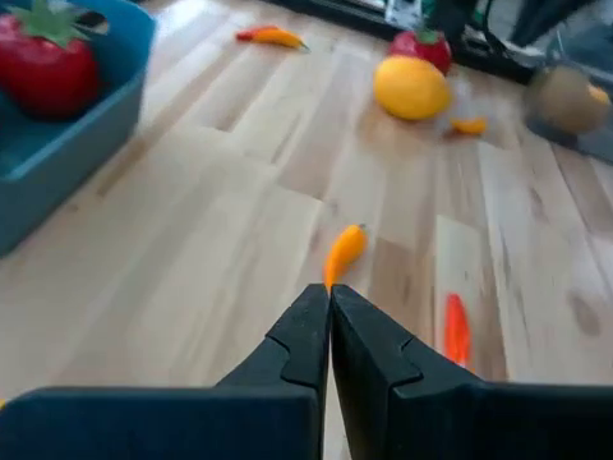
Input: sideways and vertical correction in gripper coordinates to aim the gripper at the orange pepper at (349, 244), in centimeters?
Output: Right: 2.5 centimeters, down: 4.4 centimeters
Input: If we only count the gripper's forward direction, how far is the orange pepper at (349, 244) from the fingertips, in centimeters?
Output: 15.5 centimeters
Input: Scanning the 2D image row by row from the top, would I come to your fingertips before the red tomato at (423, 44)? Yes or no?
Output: No
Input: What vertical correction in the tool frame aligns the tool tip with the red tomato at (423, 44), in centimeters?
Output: Up: 9.4 centimeters
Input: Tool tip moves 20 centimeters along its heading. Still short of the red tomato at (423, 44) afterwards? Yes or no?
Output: Yes
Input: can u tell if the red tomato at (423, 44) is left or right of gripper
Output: Right
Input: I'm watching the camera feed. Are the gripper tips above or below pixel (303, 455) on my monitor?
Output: Above
